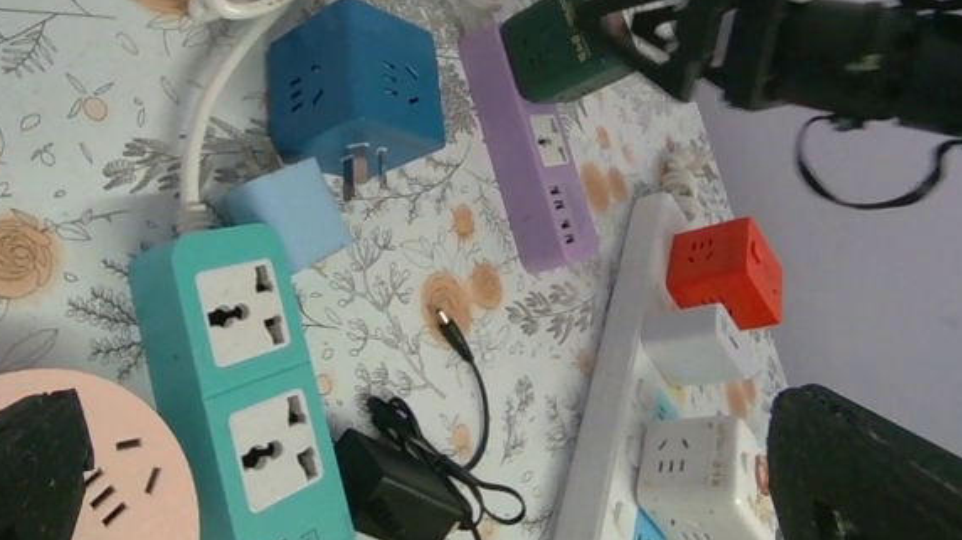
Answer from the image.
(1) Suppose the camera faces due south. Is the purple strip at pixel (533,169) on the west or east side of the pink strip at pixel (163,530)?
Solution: West
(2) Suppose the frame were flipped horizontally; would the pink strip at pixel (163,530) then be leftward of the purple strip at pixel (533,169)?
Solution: No
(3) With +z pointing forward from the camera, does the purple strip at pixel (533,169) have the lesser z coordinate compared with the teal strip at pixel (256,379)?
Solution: No
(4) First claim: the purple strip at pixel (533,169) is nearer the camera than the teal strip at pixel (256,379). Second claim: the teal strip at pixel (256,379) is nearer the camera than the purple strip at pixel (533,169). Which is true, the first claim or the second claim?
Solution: The second claim
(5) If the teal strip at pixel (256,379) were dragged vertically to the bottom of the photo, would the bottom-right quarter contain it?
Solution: No
